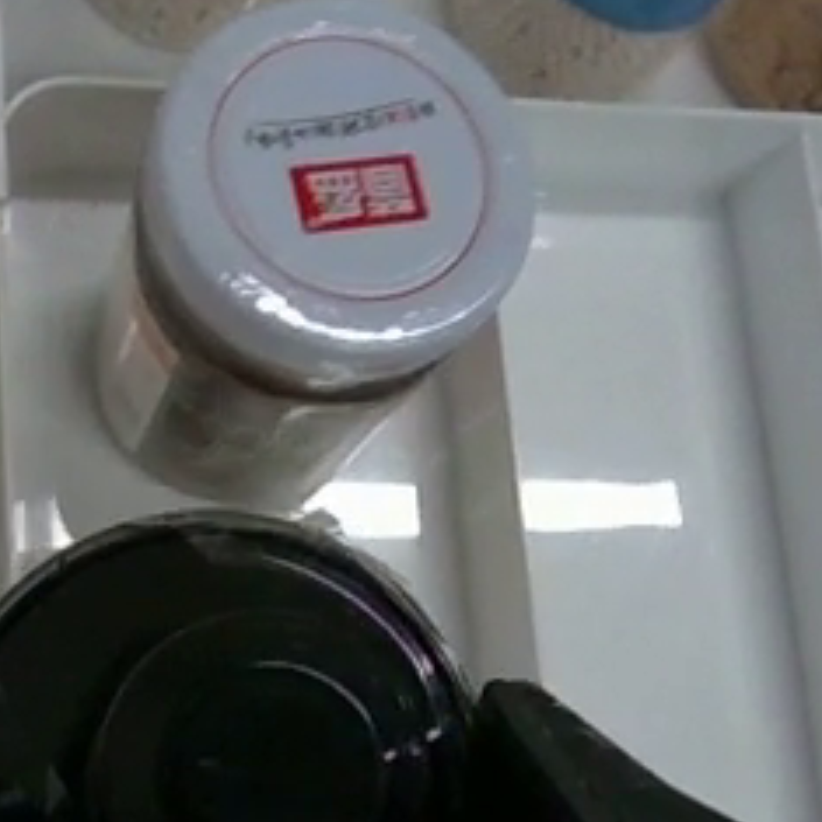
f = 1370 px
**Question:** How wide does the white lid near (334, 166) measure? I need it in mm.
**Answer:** about 59 mm

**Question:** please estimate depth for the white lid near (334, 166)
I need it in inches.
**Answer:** about 8.2 in

